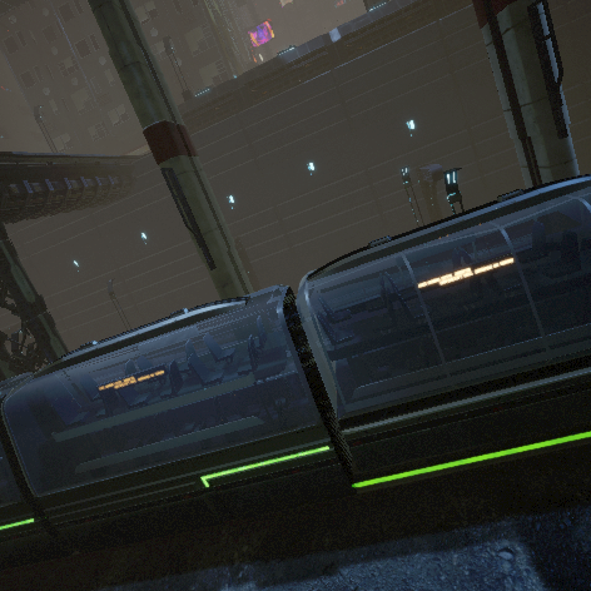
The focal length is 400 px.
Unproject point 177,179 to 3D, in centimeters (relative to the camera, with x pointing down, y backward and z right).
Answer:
(-362, -1202, -370)

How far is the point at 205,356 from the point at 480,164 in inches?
796

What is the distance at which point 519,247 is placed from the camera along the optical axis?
20076 millimetres

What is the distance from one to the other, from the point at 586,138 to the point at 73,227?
31825 mm

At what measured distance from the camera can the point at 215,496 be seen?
32.9 feet

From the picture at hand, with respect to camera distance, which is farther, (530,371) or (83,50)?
(83,50)

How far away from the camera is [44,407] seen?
37.1 feet

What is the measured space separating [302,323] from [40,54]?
1512 inches

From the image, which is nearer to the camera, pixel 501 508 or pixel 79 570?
pixel 501 508

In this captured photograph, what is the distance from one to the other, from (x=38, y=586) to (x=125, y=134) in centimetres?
3265

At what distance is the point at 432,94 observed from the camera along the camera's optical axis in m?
22.4

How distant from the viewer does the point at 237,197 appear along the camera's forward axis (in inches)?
993

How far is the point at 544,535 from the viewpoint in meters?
8.61

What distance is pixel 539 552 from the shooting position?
835 centimetres

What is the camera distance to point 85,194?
19.9 meters

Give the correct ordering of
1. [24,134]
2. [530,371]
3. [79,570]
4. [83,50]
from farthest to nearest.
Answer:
1. [24,134]
2. [83,50]
3. [79,570]
4. [530,371]

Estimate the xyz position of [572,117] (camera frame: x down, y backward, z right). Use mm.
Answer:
(-9816, -22370, 15056)

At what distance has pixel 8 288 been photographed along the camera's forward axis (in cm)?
1365

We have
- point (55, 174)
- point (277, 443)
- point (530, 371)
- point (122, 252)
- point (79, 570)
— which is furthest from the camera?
point (122, 252)

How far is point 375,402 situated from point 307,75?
20888mm

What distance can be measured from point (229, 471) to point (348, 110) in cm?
2056

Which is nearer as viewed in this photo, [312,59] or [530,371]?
[530,371]

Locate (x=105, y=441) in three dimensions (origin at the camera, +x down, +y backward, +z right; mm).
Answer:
(4697, -12931, -6190)
